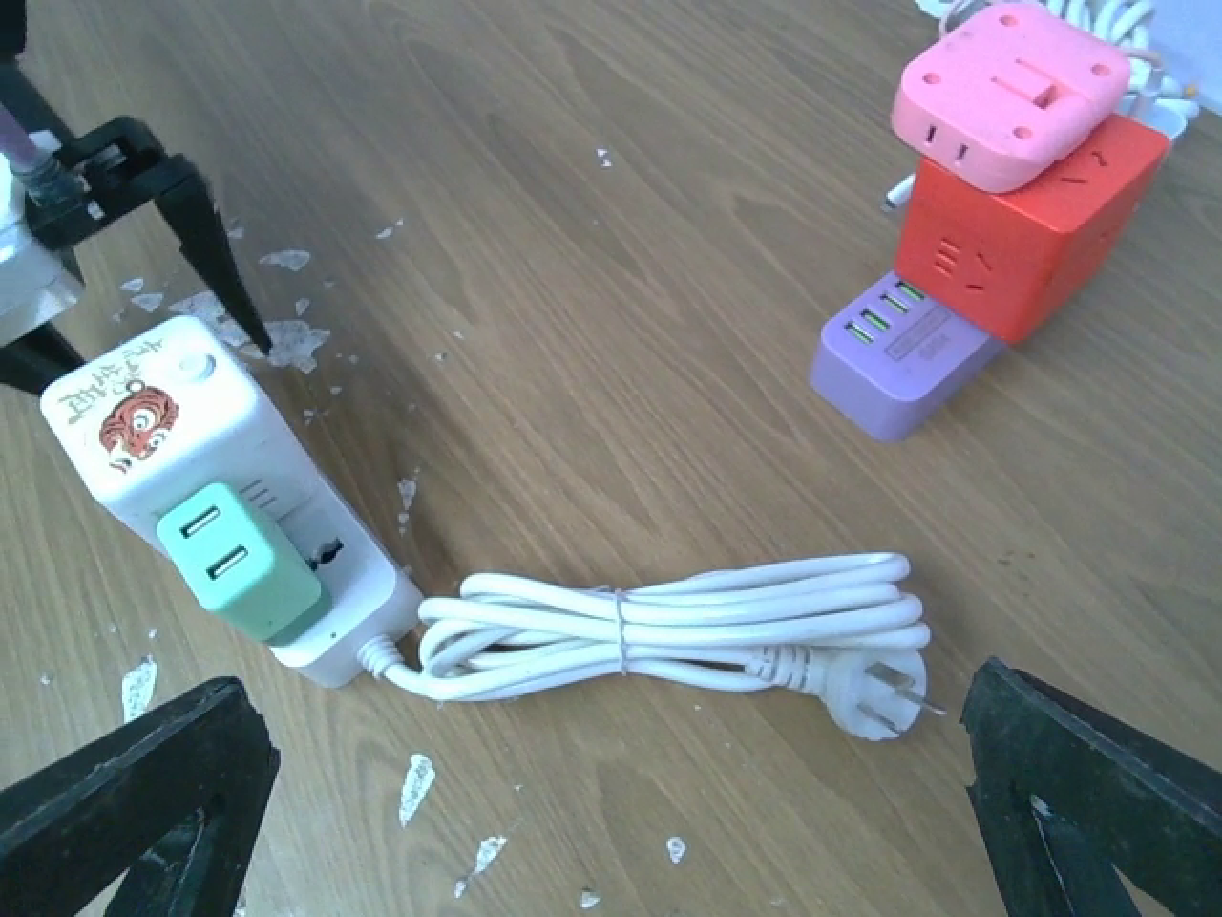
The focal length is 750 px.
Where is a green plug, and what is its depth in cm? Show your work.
Location: (243, 572)
Opposite edges: (188, 499), (287, 627)
Apparent size = sqrt((287 - 188)^2 + (627 - 499)^2) = 162 px
Actual size ≈ 5.1 cm
Distance = focal length * actual size / apparent size = 750 * 5.1 / 162 = 23.6 cm
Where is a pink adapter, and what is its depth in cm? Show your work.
Location: (1012, 90)
Opposite edges: (931, 48), (1081, 139)
Apparent size = sqrt((1081 - 931)^2 + (139 - 48)^2) = 175 px
Actual size ≈ 5.8 cm
Distance = focal length * actual size / apparent size = 750 * 5.8 / 175 = 24.9 cm
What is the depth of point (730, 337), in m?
0.34
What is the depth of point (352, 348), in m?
0.35
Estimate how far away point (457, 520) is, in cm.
30.6
